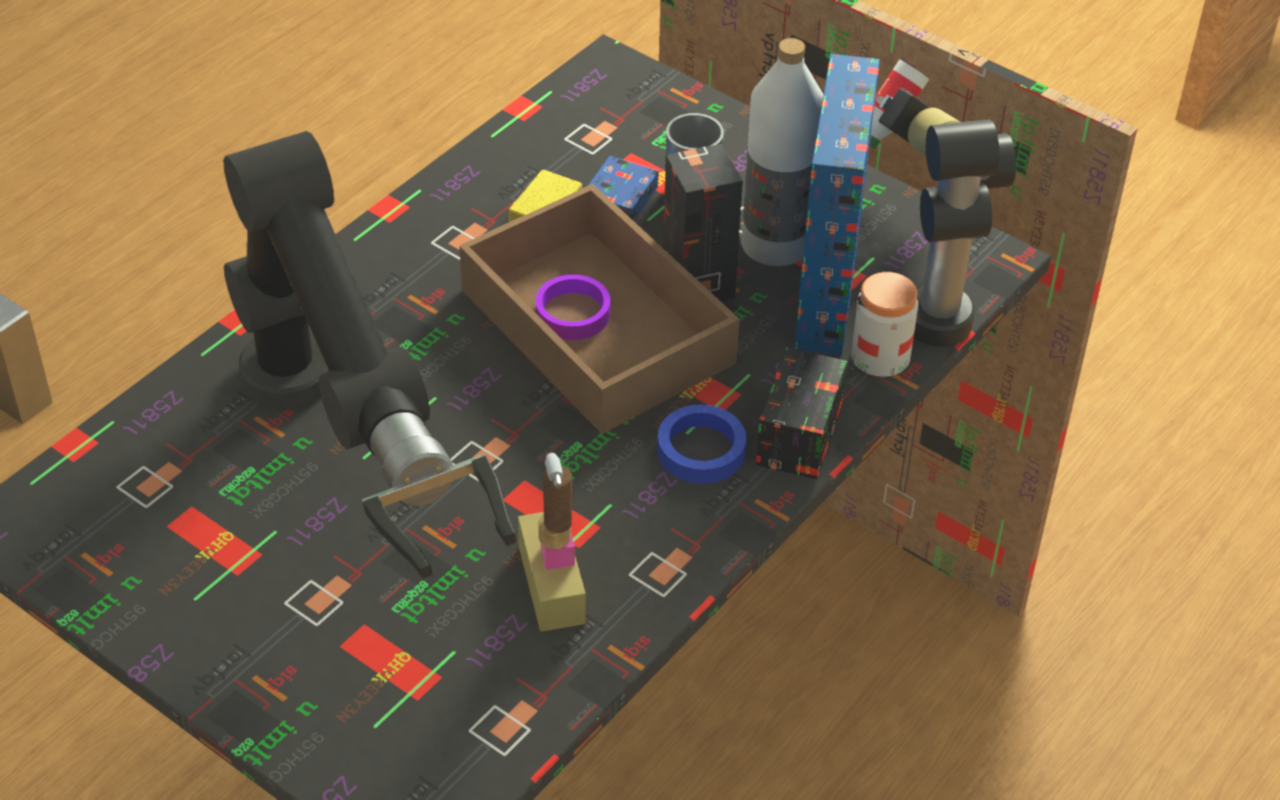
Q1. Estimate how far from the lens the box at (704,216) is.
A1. 8.4 feet

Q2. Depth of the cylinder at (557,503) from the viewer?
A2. 7.4 feet

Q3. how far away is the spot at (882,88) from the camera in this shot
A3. 9.1 feet

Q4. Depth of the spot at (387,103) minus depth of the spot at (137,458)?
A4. 6.1 feet

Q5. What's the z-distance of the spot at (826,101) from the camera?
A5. 8.2 feet

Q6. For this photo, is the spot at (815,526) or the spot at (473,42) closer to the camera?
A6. The spot at (815,526)

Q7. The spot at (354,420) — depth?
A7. 7.3 feet

